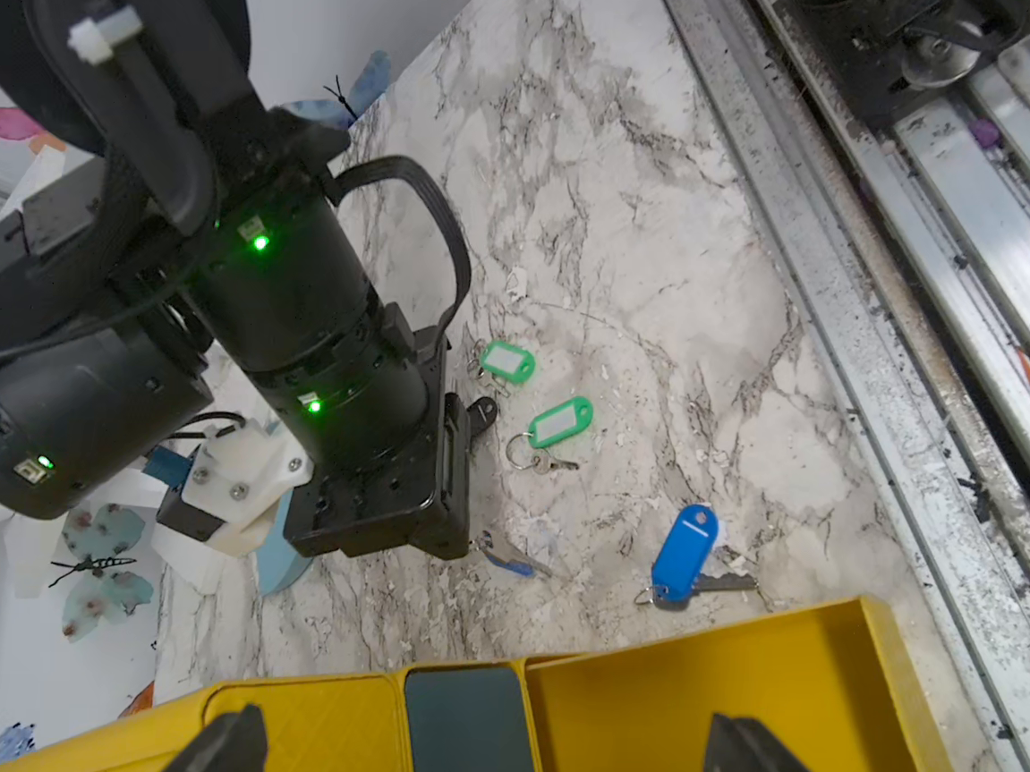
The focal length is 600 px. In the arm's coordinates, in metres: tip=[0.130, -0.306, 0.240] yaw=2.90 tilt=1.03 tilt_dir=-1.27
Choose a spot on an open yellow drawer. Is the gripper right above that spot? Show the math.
Open yellow drawer: at (726, 688)
Going straight down, the gripper lands at: (832, 672)
Gap right in the image ≈ -0.047 m
Gap up in the image ≈ -0.007 m
Image right, in the arm's axes = (cos(yaw), sin(yaw)) = (cos(2.90), sin(2.90)) = (-0.971, 0.239)
Image up, in the arm's axes = (-sin(yaw), cos(yaw)) = (-0.239, -0.971)
Move = gap right * image right + gap up * image up = -0.047 * (-0.971, 0.239) + (-0.007) * (-0.239, -0.971) = (0.047, -0.004) m
New position = tip + move = (0.130, -0.306) + (0.047, -0.004) = (0.177, -0.310) m
Length of the move = sqrt(0.047^2 + (-0.004)^2) = 0.047 m
Lined up (within 0.02 m)? 0.047 >= 0.02, so no
